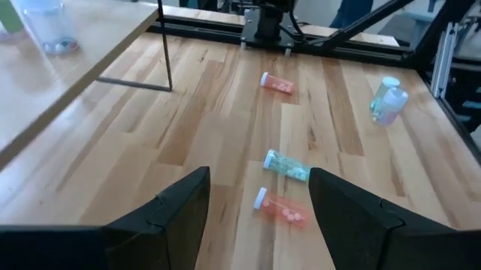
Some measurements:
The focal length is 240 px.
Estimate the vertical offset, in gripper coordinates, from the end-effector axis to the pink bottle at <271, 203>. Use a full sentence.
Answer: The TCP, moving up or down in the gripper's frame to center on the pink bottle at <271, 203>, needs to go 12.6cm down.
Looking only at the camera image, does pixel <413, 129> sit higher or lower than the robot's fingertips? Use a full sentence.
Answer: In the camera image, pixel <413, 129> appears higher than the robot's fingertips.
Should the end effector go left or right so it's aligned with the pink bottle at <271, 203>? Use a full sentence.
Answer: Compared with the jaws, the pink bottle at <271, 203> is off to the right.
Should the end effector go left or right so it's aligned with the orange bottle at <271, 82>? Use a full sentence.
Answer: Compared with the jaws, the orange bottle at <271, 82> is off to the right.
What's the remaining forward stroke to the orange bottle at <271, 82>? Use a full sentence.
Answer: Looking down the gripper's axis, the fingertips are behind the orange bottle at <271, 82> by 37.4cm.
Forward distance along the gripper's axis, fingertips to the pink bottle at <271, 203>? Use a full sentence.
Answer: The approach-axis offset between the TCP and the pink bottle at <271, 203> is 16.0cm.
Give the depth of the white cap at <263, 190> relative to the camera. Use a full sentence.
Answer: The white cap at <263, 190> lies at roughly 29.3cm from the camera.
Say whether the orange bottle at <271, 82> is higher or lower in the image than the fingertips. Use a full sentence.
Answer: In the image, the orange bottle at <271, 82> appears higher than the fingertips.
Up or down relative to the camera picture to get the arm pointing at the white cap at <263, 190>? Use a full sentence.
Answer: In image space, the end effector points at the white cap at <263, 190> after moving down.
